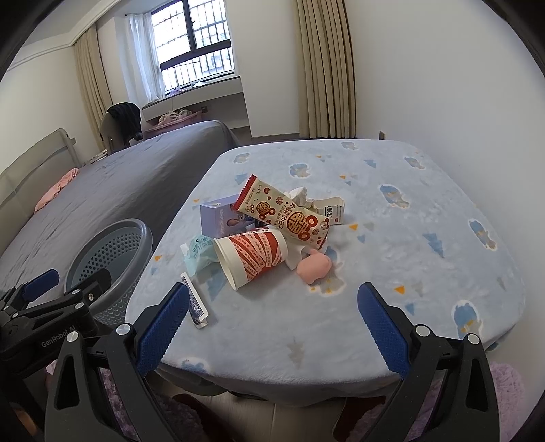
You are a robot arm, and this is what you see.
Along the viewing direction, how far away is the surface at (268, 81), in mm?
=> 1611 millimeters
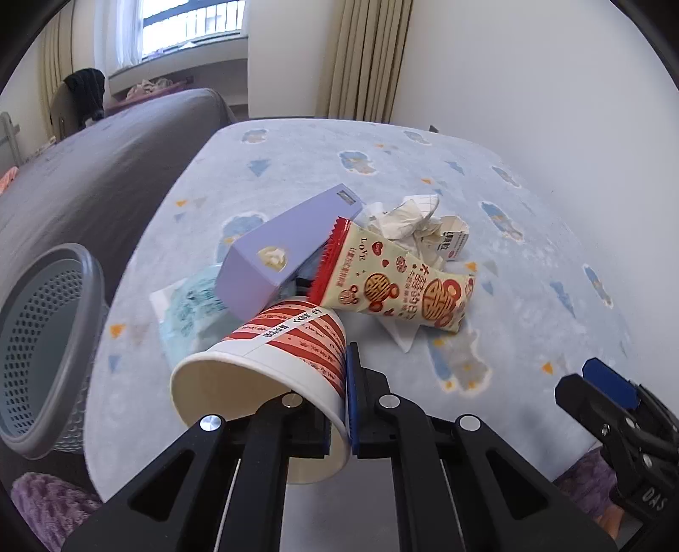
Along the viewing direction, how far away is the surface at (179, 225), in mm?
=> 241 millimeters
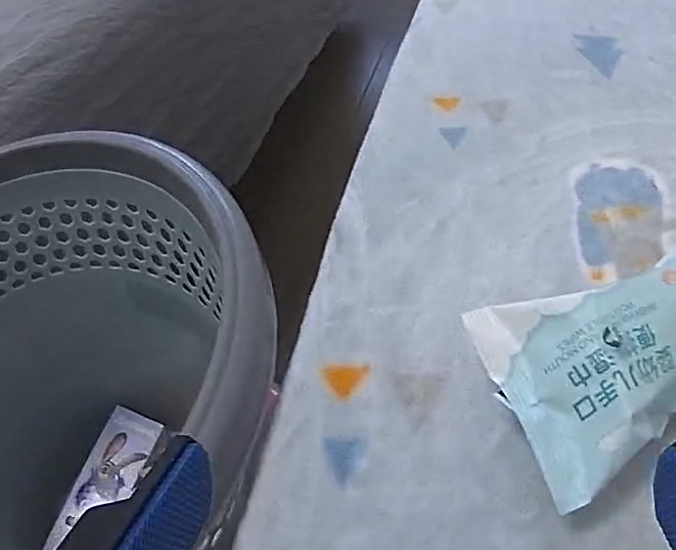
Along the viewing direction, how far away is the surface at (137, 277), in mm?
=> 363 millimeters
